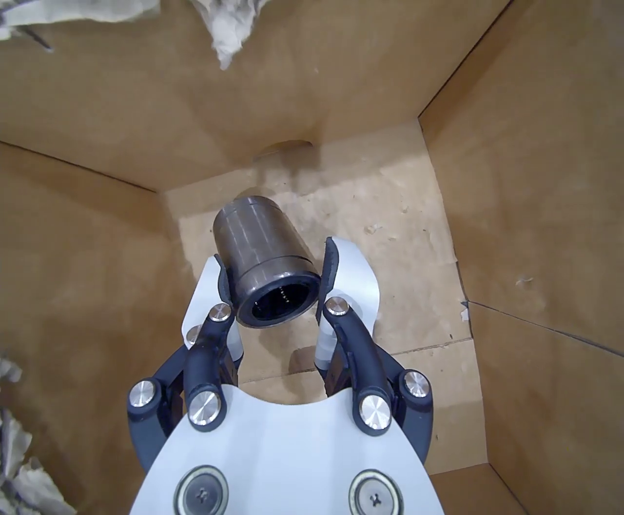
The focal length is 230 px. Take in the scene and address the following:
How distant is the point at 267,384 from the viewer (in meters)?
0.20

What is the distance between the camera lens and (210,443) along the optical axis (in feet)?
0.17

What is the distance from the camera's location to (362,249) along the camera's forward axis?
0.18 meters

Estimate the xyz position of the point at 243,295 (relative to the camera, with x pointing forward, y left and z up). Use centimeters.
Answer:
(10.6, 2.4, -2.0)

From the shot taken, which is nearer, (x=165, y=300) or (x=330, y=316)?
(x=330, y=316)

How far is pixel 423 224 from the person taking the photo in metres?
0.18

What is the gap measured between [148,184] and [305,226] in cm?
12.2

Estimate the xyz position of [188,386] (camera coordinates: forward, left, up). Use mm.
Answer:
(64, 29, -37)

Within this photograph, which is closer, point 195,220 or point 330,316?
point 330,316

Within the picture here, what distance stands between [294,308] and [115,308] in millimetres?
104

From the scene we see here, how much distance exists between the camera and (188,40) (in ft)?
0.24

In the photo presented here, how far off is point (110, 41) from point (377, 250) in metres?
0.18

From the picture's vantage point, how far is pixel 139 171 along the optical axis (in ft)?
0.51

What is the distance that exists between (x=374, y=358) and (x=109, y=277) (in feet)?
0.50

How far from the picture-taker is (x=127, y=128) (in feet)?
0.36

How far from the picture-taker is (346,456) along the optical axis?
5.0 cm

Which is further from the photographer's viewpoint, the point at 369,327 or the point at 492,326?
the point at 492,326

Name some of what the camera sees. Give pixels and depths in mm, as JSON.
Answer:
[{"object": "dark metal cylinder", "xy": [264, 244], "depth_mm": 116}, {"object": "box", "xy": [525, 204], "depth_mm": 104}]
